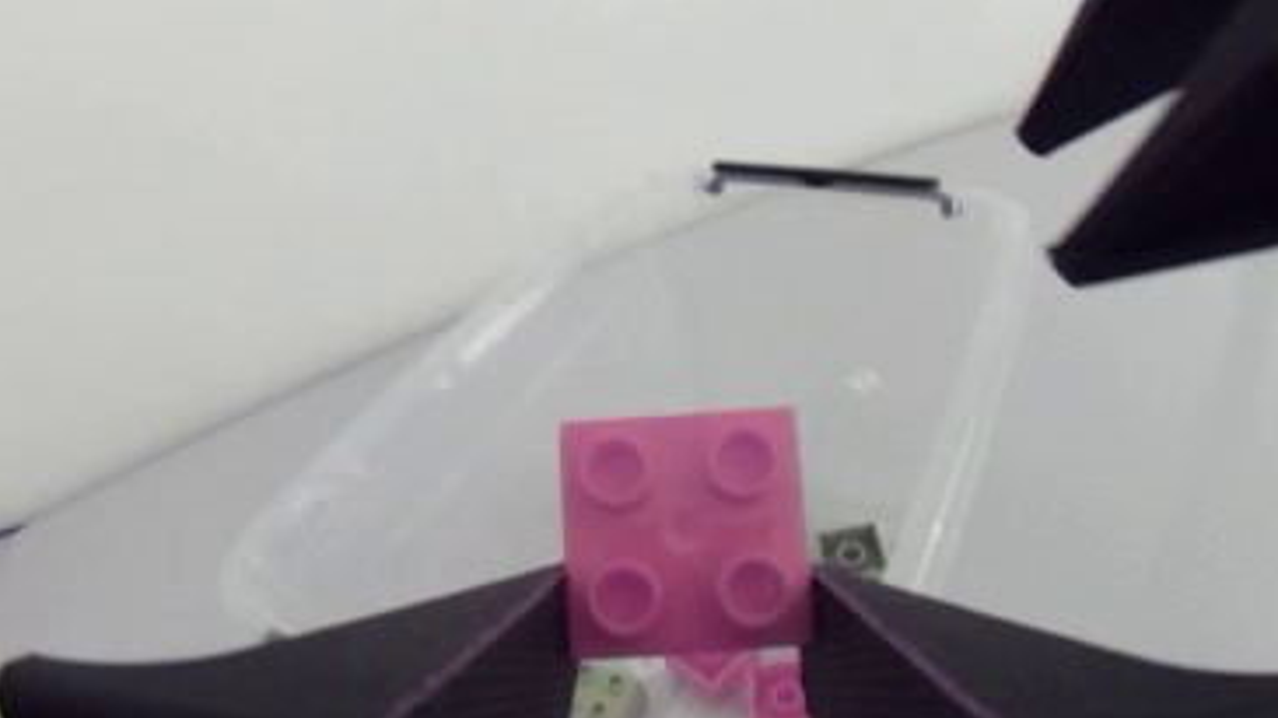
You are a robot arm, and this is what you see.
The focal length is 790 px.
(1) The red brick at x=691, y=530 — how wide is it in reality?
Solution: Around 1.3 in
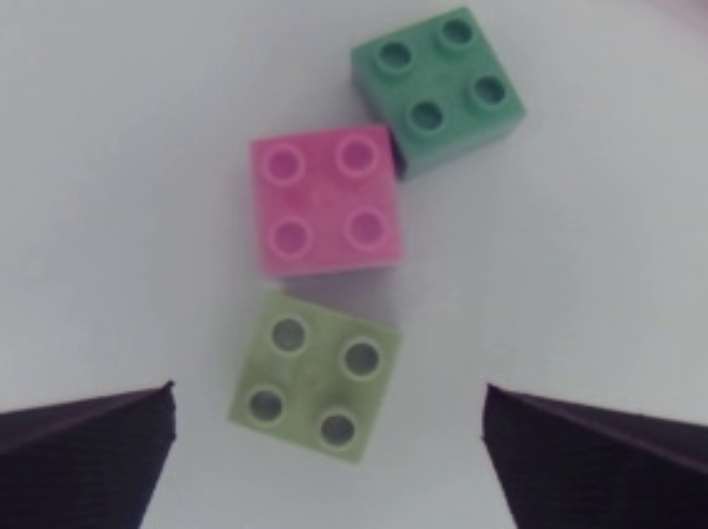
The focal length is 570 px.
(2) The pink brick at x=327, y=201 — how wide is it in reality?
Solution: Around 1.2 in
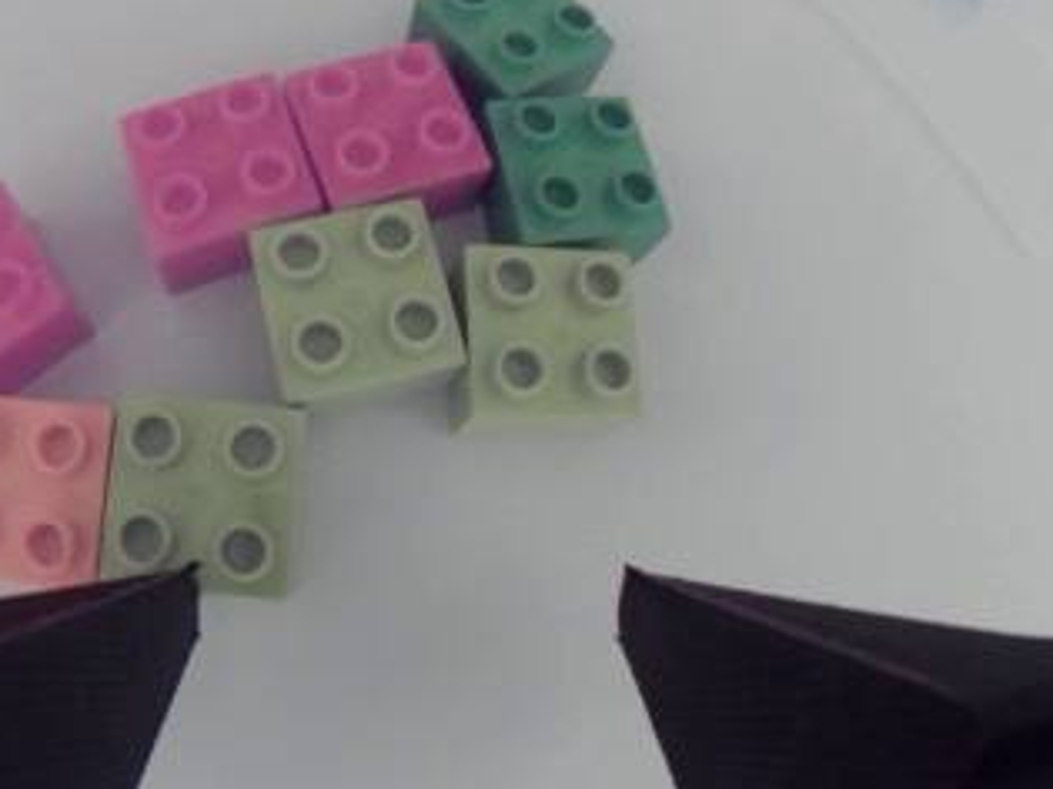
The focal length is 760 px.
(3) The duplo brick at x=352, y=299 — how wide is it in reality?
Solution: Around 1.2 in
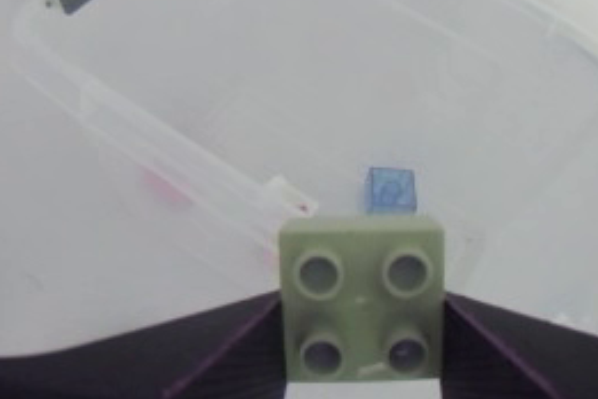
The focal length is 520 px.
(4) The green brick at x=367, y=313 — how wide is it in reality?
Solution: Around 1.2 in
